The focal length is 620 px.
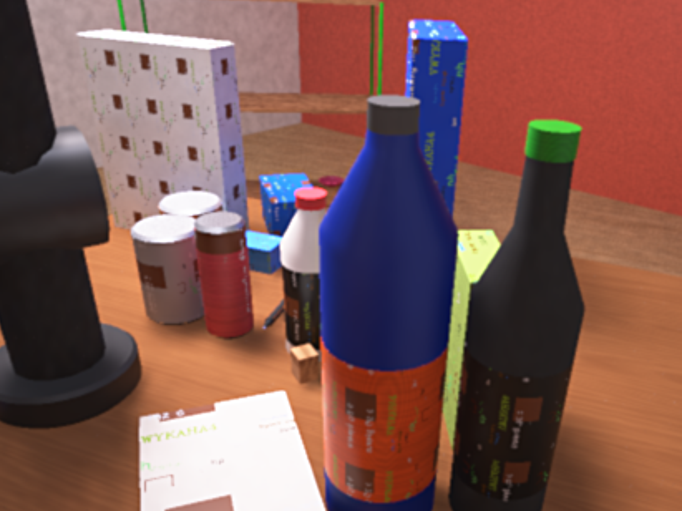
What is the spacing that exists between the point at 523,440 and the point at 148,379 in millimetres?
395

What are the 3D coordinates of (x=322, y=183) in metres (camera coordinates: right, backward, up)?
(-0.051, -1.942, 0.217)

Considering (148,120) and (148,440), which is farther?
(148,120)

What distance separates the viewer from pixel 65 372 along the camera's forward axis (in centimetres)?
58.5

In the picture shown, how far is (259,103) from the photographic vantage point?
176.4 centimetres

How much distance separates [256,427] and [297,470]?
0.216ft

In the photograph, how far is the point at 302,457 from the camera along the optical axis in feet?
1.647

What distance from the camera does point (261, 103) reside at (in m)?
1.764

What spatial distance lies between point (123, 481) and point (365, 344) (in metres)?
0.267

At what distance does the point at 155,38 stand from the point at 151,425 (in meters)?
0.541

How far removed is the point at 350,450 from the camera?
421 millimetres

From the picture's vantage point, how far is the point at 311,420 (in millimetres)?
578

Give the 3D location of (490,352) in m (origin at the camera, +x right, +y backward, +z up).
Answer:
(0.096, -0.391, -0.063)

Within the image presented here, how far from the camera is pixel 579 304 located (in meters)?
0.383

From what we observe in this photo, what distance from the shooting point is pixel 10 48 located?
484 millimetres
